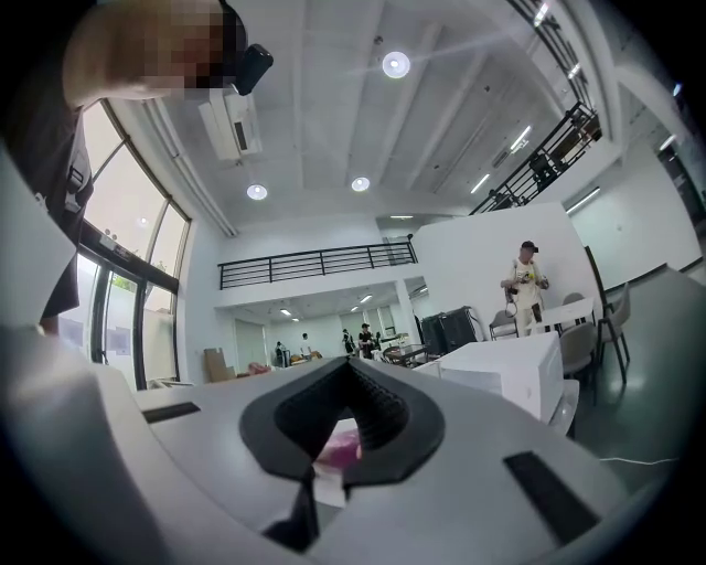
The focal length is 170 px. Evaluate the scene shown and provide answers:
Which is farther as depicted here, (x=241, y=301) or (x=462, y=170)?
(x=462, y=170)

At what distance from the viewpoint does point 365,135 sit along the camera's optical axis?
3.803 meters

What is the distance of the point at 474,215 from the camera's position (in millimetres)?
3012

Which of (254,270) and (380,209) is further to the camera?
(380,209)

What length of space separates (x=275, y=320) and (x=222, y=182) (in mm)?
5437

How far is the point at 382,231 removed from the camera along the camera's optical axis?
233.04 inches

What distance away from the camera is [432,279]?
182.03 inches

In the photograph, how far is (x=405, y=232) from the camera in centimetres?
609.7

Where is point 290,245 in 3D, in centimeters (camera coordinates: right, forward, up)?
(-185.0, 489.1, 102.0)

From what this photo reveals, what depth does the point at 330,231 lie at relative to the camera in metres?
5.235

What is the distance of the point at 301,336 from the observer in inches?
260.13

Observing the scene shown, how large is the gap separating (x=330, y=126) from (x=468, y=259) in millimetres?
4773

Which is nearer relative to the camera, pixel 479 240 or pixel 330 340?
pixel 479 240

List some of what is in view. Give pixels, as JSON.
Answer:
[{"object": "eggplant", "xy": [341, 445]}]

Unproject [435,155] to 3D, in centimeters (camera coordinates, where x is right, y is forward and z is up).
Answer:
(281.0, 446.3, 413.5)

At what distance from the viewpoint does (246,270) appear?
4.460m

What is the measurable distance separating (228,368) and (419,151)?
870.4 cm

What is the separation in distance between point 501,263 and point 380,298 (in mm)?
4161
